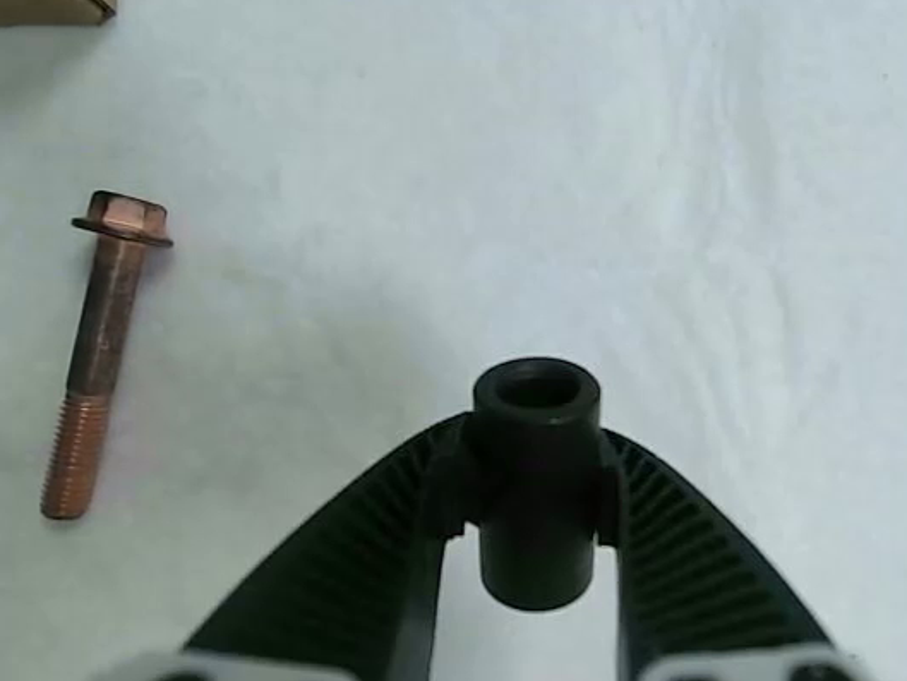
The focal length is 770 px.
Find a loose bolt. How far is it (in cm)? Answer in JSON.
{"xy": [102, 354], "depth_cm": 17.6}
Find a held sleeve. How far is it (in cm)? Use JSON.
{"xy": [539, 439], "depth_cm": 11.8}
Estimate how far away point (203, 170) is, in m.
0.18
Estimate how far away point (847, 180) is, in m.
0.18
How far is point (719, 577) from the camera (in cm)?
9.6
